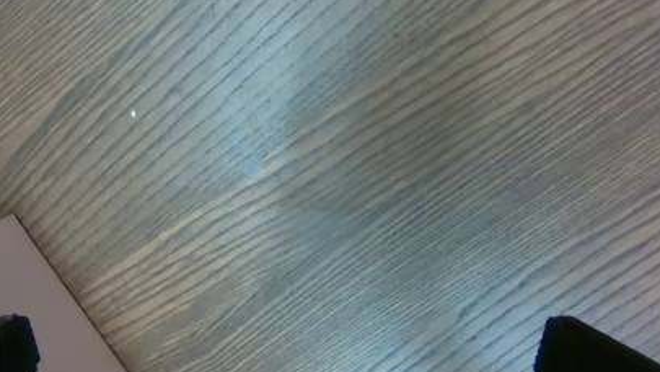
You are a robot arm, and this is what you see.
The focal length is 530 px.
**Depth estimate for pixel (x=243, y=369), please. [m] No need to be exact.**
0.40m

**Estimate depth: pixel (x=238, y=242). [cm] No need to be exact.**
37cm

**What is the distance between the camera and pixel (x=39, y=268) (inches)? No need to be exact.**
14in

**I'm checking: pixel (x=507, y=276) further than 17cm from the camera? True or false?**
true

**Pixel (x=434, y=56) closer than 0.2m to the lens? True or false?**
false

